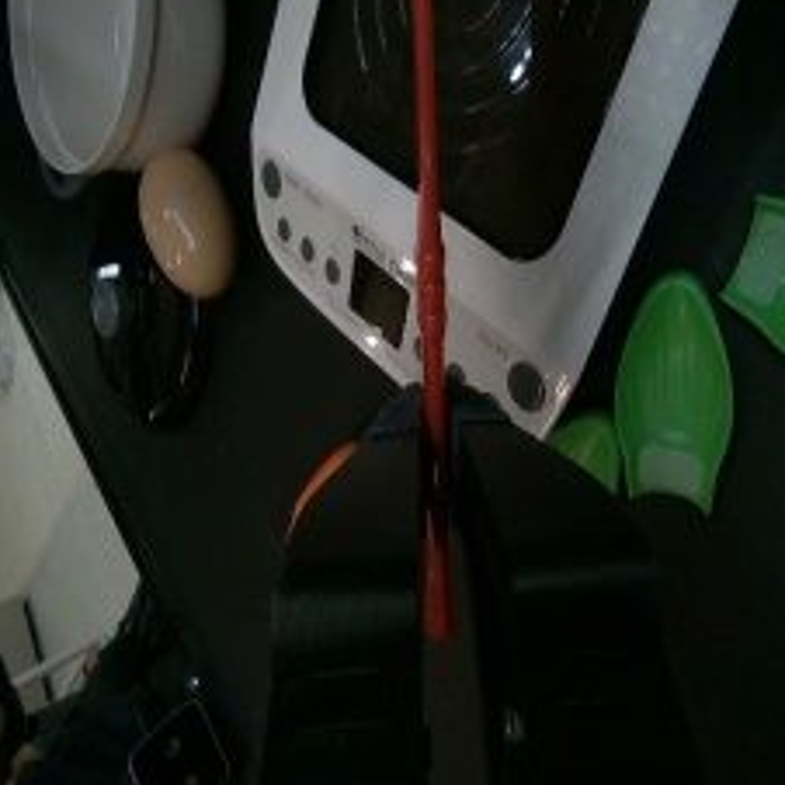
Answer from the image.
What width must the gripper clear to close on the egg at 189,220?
My estimate is 3.8cm.
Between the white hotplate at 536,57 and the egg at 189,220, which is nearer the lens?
The closer one is the white hotplate.
